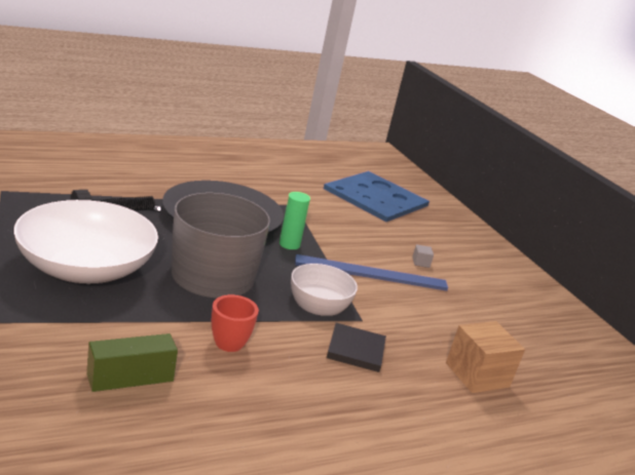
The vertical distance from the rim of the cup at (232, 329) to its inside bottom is 4 centimetres.
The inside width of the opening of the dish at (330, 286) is 8 centimetres.
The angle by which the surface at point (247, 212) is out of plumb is 1°.
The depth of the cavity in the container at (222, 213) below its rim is 8 centimetres.
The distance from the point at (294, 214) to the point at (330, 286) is 12 centimetres.
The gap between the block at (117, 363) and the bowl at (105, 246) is 11 centimetres.
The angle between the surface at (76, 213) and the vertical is 29°.
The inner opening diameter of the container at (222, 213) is 11 centimetres.
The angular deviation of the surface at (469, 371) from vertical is 0°.
